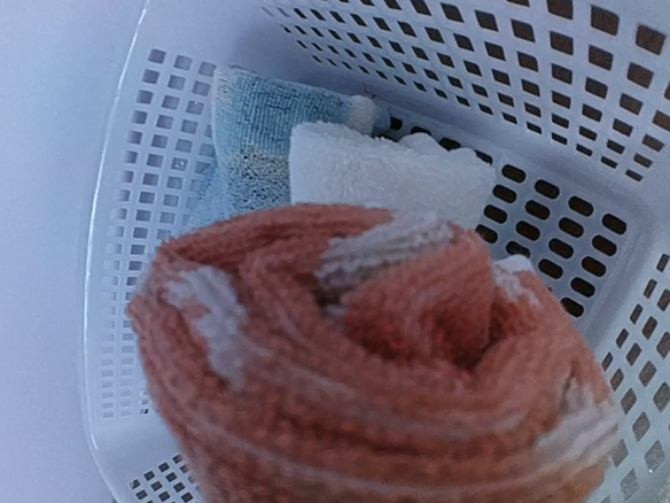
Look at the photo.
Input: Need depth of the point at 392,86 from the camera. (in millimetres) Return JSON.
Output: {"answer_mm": 167}
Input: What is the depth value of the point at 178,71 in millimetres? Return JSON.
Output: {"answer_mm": 169}
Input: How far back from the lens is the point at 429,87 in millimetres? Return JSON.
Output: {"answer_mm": 148}
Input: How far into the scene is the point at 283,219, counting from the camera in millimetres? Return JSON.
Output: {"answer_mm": 75}
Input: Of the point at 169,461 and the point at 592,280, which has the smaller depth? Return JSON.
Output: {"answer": "point at 592,280"}
